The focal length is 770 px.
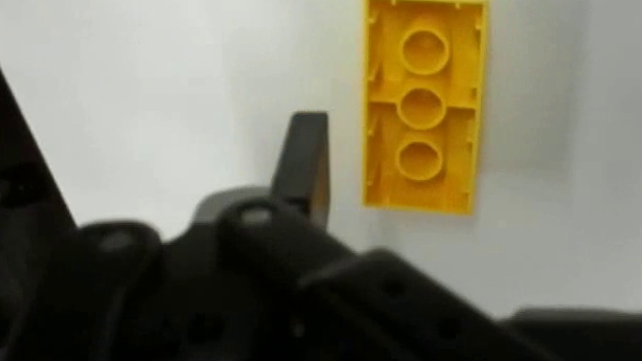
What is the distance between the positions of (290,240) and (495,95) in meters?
0.123

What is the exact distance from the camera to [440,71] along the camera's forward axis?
201 millimetres

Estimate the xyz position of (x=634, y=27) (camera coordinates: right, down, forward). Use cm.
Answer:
(8.5, -4.1, 20.0)

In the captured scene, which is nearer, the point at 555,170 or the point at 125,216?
the point at 555,170

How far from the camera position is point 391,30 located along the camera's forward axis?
0.200 meters

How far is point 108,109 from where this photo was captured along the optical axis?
24.5 cm

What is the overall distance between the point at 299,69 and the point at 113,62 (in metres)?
0.057

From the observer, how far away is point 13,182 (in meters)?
1.238

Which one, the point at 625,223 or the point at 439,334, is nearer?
the point at 439,334

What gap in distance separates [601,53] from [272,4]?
94 mm

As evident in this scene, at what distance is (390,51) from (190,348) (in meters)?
0.109

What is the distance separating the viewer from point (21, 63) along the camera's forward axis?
9.56 inches

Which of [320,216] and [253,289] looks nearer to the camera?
[253,289]

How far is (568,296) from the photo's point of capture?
0.800 feet

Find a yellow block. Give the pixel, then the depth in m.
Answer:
(422, 107), 0.208 m

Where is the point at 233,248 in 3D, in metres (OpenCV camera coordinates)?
(-0.012, 0.009, 0.112)

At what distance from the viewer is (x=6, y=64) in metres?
0.244

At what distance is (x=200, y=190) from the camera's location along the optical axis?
0.253 meters
